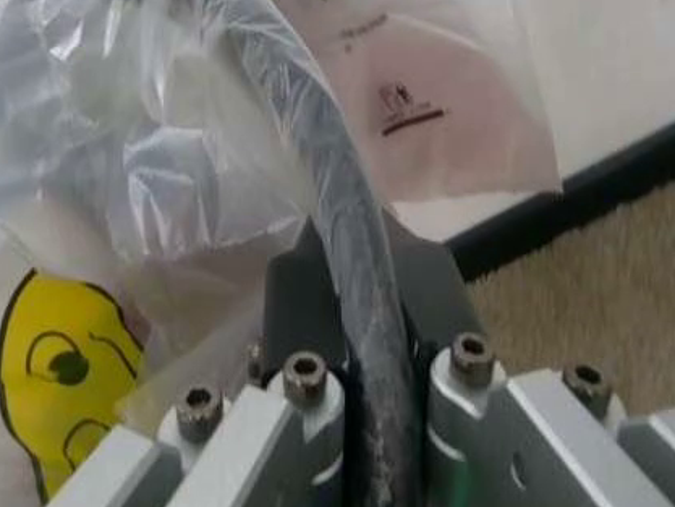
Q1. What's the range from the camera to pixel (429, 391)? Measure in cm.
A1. 9.1

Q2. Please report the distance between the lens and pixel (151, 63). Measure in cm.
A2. 13.5

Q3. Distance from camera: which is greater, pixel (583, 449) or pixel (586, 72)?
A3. pixel (586, 72)

